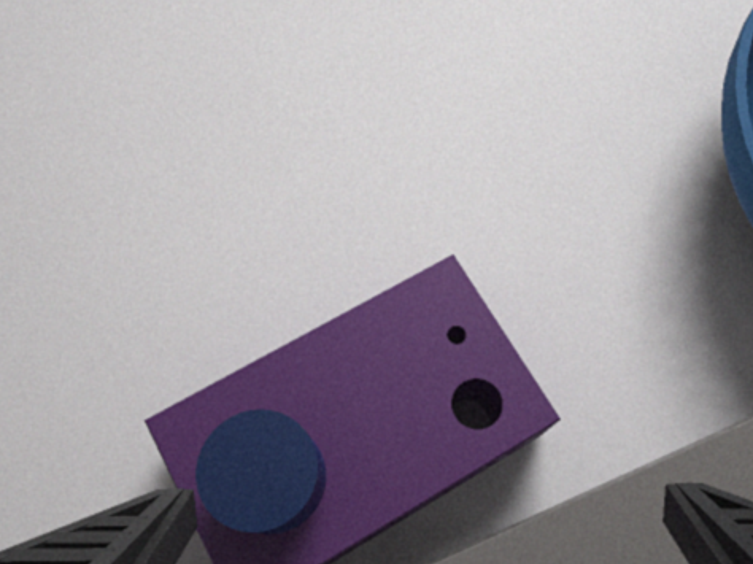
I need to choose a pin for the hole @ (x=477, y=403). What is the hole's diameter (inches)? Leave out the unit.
0.6
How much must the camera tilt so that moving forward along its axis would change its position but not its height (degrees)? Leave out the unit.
69
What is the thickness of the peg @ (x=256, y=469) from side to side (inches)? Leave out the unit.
1.2
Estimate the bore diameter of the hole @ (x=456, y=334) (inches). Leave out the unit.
0.2
